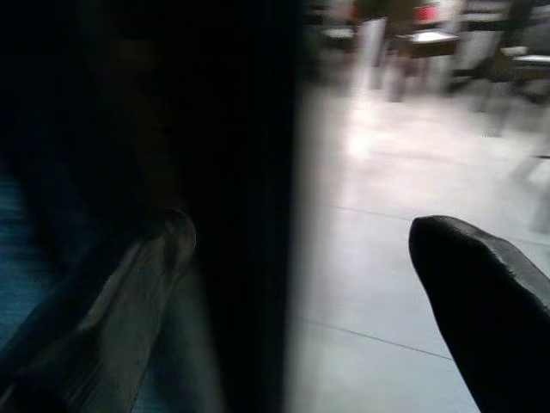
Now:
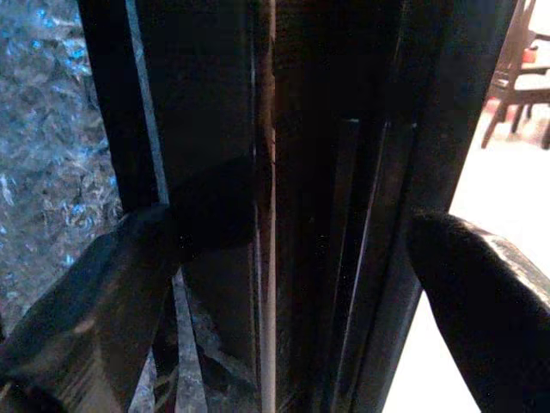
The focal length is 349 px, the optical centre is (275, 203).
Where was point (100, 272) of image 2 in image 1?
on the gripper
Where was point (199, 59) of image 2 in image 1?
moved
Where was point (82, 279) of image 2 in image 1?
on the gripper
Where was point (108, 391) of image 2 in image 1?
on the gripper
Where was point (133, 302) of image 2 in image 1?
on the gripper
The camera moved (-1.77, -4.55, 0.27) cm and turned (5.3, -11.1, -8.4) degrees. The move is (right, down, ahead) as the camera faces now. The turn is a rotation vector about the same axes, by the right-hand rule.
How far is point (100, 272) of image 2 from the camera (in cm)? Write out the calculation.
In image 1: it moves with the camera, so can't triangulate
Depth ≈ 6.4 cm
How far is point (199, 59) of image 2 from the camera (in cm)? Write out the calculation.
In image 1: it moved, so can't triangulate
Depth ≈ 7.3 cm
